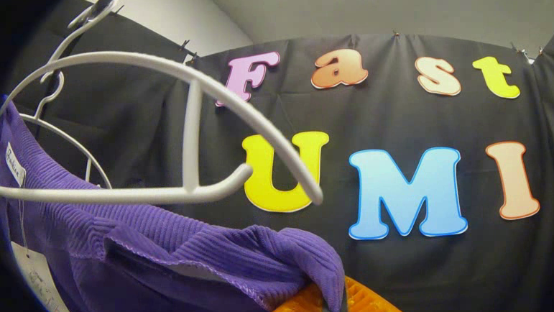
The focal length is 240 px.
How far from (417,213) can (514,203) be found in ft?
1.238

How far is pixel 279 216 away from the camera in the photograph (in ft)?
2.424

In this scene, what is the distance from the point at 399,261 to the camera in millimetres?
541

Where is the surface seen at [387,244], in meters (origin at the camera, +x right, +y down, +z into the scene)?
(0.317, 0.301, 0.576)

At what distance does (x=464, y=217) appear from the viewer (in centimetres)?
50.6

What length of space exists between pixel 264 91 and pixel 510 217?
1.101 meters

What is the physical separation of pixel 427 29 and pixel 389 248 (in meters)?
2.523

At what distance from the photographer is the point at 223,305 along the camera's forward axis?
0.474 ft

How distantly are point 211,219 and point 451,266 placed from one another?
2.750ft

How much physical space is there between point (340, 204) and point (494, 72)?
929 millimetres

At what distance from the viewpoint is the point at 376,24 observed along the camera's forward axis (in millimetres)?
1904

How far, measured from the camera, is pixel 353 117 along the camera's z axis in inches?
30.40

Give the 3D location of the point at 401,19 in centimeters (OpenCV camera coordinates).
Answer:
(113.1, -164.7, 170.9)

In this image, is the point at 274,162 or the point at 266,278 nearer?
the point at 266,278

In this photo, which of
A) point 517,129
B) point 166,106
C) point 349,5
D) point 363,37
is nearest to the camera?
point 517,129

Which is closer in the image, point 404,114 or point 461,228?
point 461,228

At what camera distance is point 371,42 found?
2.850 feet

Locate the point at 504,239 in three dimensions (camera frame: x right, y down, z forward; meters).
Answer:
(0.704, 0.302, 0.412)

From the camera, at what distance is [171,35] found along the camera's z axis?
131.1 centimetres

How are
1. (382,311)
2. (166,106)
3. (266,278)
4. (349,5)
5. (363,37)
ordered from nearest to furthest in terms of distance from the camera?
(382,311)
(266,278)
(363,37)
(166,106)
(349,5)

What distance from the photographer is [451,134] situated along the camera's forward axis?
0.611 metres

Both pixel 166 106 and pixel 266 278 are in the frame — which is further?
pixel 166 106

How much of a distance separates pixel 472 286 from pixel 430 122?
2.179 feet
